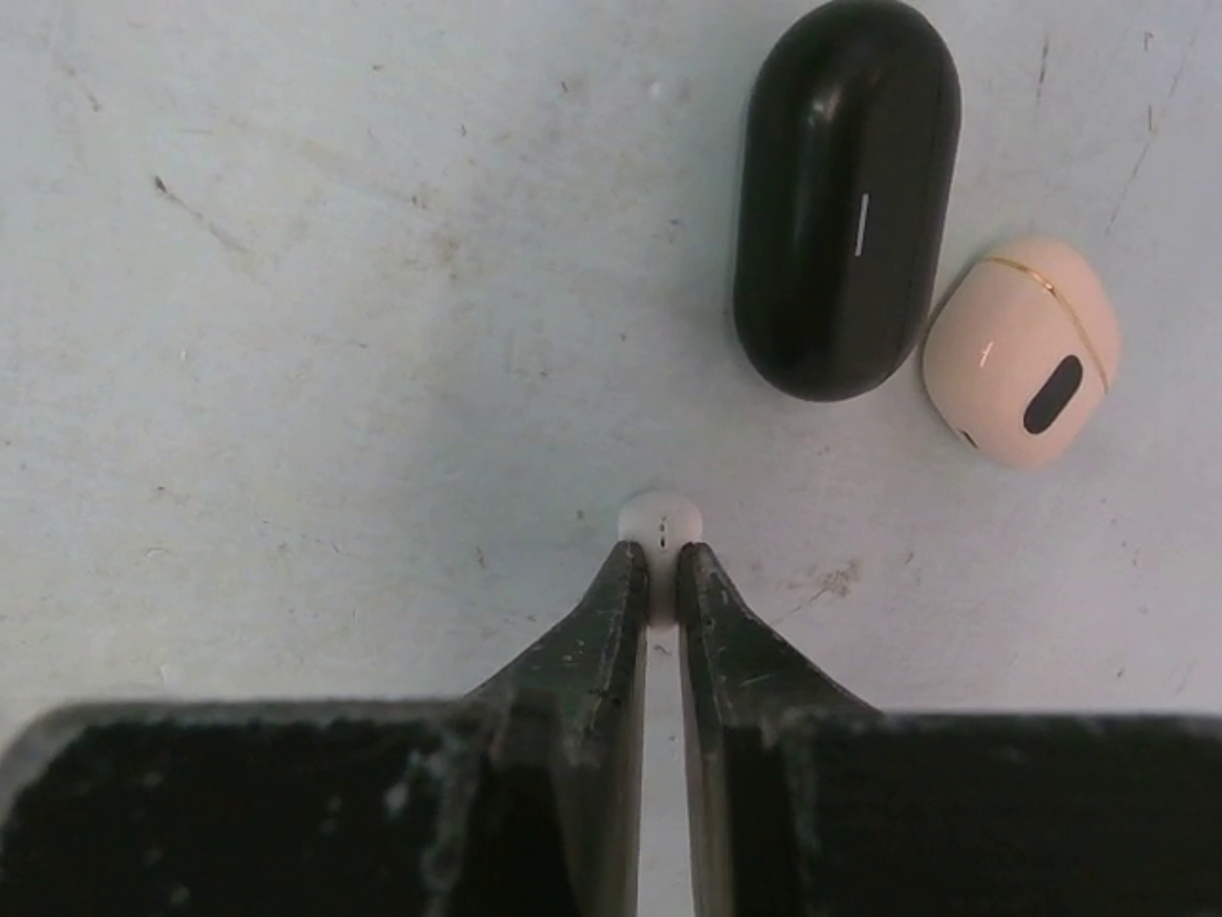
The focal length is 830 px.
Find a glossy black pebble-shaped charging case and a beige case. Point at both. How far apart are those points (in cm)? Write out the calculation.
Glossy black pebble-shaped charging case: at (856, 94), depth ≈ 12.4 cm
Beige case: at (1024, 316), depth ≈ 17.0 cm
Gap in the image plane ≈ 5.2 cm
Depth gap = 17.0 - 12.4 = 4.6 cm
Straight-line distance = √(gap in the image plane² + depth gap²) = √(5.2² + 4.6²) = 6.9 cm
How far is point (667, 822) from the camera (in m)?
0.120
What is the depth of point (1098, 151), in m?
0.196
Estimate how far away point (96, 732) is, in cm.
3.5
